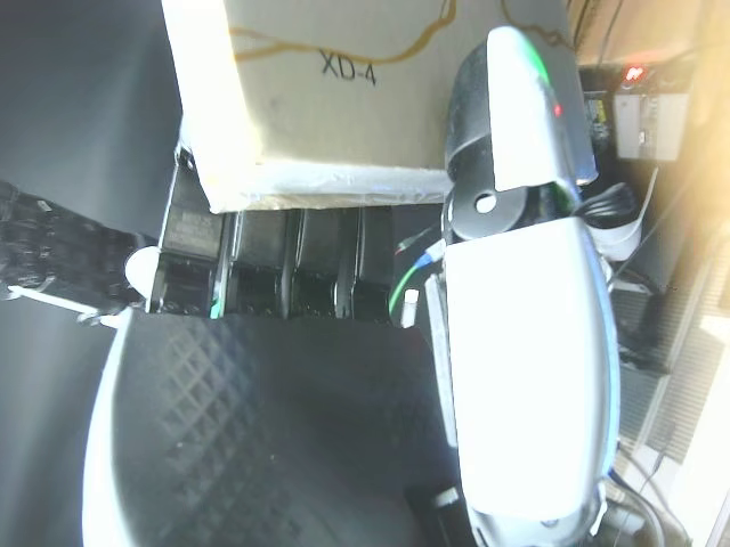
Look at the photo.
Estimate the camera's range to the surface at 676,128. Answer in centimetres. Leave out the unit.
60.0
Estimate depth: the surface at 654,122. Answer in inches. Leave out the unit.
23.8
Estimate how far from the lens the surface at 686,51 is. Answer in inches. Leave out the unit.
20.2
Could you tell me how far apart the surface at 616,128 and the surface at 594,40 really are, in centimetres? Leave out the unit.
14.8
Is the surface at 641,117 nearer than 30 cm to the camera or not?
Nope
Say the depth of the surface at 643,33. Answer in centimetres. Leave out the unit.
54.5
